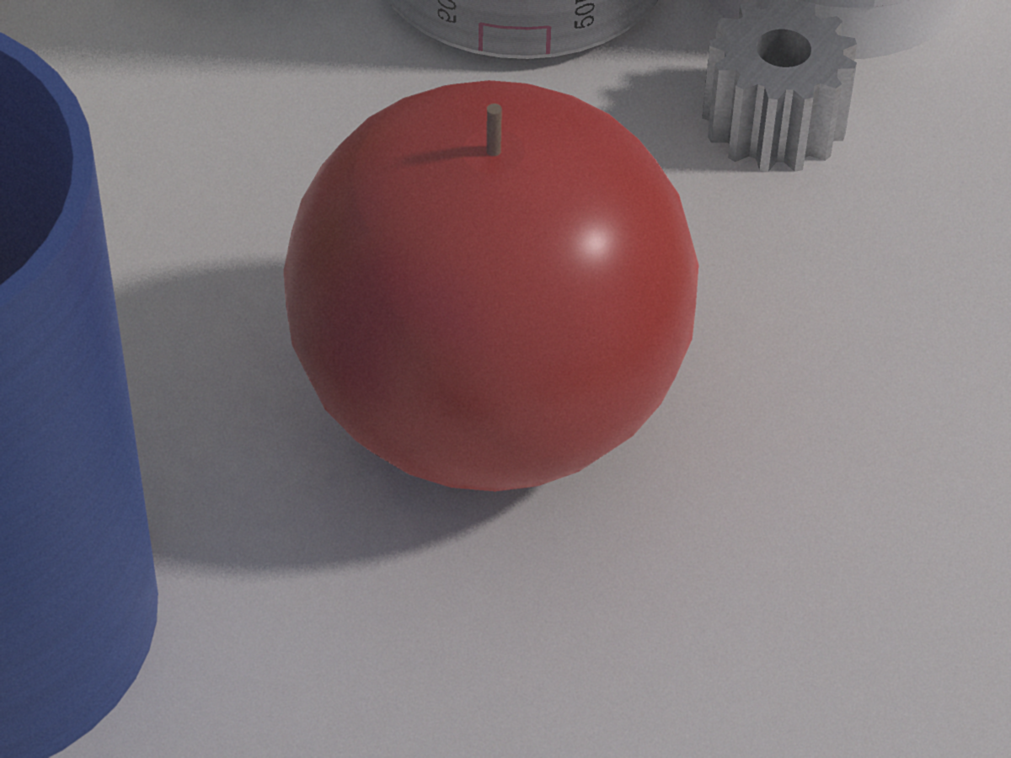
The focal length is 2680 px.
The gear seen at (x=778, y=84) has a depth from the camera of 54.1cm.
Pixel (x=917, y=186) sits 55.3cm from the camera.
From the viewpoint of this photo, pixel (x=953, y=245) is 54.2cm away.
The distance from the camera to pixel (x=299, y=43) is 57.7cm.
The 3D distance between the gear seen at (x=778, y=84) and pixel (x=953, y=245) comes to 4.8cm.
